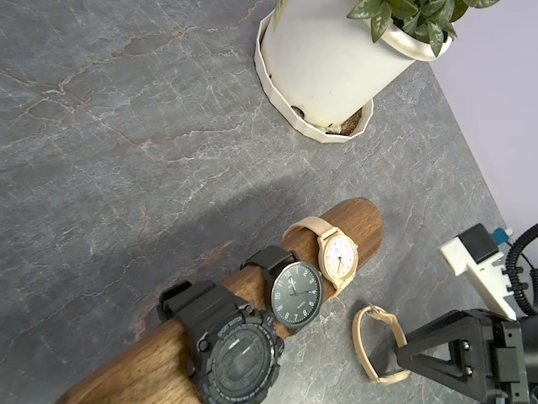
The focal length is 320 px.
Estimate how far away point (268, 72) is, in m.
0.347
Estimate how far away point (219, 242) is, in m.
0.283
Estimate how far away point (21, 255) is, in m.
0.208
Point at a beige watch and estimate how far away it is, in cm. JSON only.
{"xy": [338, 254], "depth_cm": 22.6}
